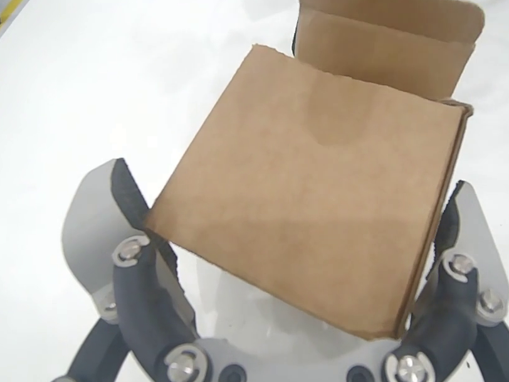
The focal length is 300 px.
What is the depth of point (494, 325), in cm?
7.7
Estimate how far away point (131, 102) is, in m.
0.218
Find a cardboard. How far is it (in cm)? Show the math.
Location: (310, 185)
Endpoints: (216, 102), (449, 181)
Apparent size = sqrt((449 - 216)**2 + (181 - 102)**2) = 246 px
Physical size ~ 8.3 cm
Distance from the camera = focal length * physical size / apparent size = 300 * 8.3 / 246 = 10.1 cm
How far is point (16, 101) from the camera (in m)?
0.233
